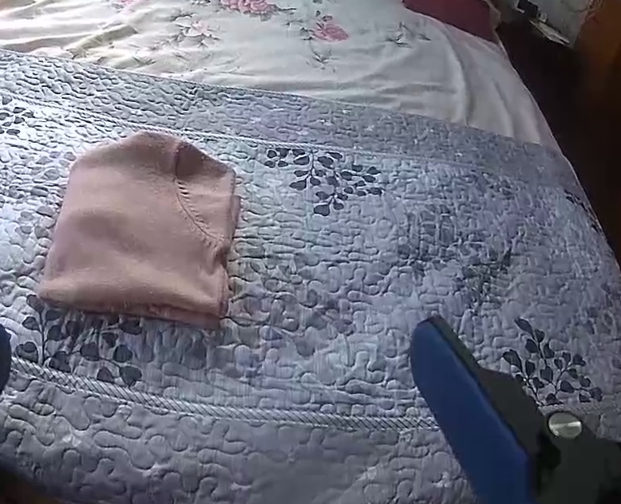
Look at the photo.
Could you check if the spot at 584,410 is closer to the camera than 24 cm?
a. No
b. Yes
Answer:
a. No
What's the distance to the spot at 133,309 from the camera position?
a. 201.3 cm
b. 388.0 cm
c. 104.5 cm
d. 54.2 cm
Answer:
d. 54.2 cm
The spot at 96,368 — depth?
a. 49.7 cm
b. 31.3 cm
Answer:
a. 49.7 cm
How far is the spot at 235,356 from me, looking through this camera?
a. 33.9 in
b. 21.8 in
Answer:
b. 21.8 in
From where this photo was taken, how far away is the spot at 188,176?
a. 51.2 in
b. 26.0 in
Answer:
b. 26.0 in
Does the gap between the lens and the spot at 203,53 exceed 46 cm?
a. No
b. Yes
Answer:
b. Yes
